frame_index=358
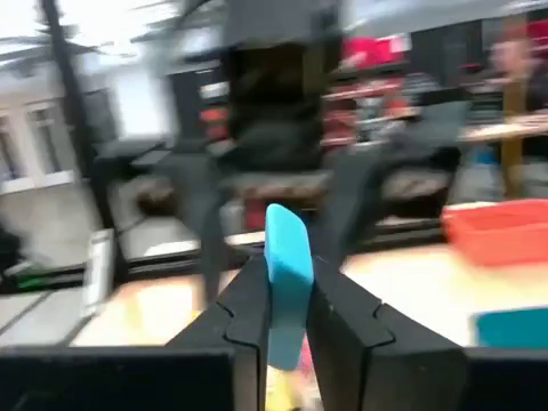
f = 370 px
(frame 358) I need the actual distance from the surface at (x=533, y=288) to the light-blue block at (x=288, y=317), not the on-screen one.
50.7 cm.
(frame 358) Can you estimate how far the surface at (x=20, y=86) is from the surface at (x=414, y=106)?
477.3 cm.
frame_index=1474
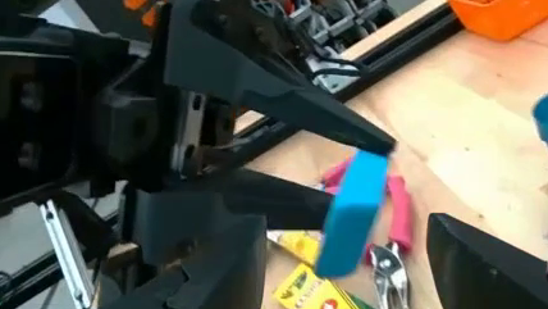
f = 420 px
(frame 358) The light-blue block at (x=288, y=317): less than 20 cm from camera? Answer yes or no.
Yes.
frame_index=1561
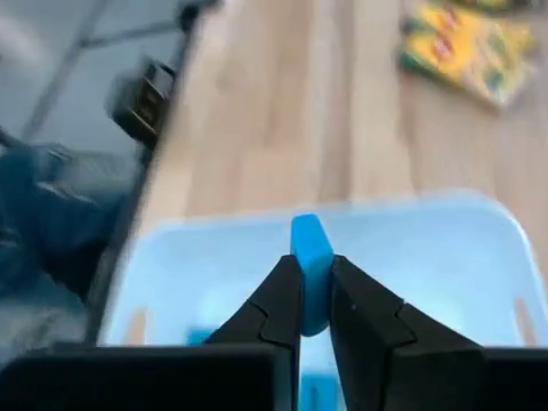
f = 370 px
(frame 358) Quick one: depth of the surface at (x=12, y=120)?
460.3 cm.
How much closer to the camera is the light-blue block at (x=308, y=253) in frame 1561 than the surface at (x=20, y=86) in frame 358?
440.1 cm.
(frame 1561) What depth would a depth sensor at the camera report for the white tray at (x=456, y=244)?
20.3 cm.
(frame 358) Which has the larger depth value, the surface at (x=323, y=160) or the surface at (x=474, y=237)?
The surface at (x=474, y=237).
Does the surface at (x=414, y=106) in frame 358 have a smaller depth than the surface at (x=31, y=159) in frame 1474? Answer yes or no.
No.
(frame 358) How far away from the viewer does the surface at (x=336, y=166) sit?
17.7 cm.
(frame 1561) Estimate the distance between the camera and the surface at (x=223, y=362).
3.5 cm.
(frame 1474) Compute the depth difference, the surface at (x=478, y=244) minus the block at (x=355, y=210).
-2.0 cm.
